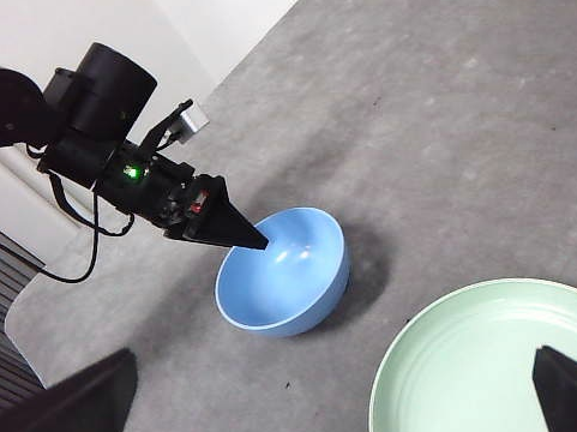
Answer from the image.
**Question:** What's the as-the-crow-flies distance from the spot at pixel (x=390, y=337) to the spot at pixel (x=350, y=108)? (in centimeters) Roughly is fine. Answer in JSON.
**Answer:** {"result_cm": 35}

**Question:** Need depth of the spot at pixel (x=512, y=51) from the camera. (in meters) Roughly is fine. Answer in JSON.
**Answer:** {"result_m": 0.62}

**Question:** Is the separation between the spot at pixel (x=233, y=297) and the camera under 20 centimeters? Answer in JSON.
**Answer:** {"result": false}

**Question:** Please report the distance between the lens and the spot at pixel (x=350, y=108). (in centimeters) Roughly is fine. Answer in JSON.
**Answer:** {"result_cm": 70}

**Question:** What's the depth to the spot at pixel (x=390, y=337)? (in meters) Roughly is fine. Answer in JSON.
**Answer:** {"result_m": 0.46}

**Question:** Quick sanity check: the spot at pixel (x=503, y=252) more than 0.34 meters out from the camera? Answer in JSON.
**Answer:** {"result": true}

